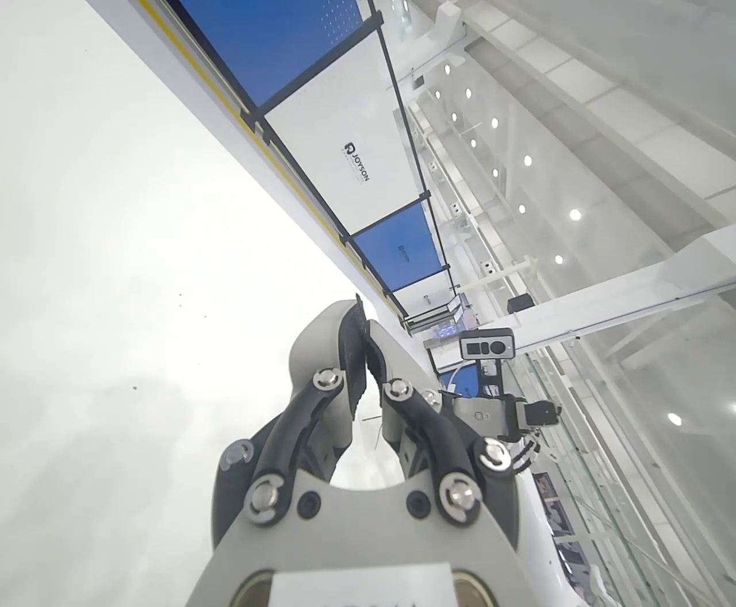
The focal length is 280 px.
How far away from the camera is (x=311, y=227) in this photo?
7.409ft

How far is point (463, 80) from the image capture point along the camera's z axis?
5066mm

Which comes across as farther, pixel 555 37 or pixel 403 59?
pixel 403 59

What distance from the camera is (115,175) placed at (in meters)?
0.220

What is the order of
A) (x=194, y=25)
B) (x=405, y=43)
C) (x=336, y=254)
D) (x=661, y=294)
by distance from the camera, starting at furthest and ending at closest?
(x=405, y=43)
(x=661, y=294)
(x=336, y=254)
(x=194, y=25)

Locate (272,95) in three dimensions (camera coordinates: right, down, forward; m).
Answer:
(-0.634, -1.538, 1.744)

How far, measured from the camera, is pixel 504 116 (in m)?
4.522

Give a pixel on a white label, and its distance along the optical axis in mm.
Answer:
(362, 587), 46 mm

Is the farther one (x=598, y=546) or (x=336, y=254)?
(x=598, y=546)

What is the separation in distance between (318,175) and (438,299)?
2755 mm

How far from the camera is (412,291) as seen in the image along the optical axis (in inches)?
156.95

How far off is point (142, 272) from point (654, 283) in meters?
4.586

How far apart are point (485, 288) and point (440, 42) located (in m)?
4.422

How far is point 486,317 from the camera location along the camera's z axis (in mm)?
4743

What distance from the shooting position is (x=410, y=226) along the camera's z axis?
2917 millimetres

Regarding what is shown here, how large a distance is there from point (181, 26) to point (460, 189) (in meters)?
5.156

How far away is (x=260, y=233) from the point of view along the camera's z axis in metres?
0.397

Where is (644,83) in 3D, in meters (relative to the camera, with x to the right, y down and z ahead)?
(3.026, -2.590, 2.632)
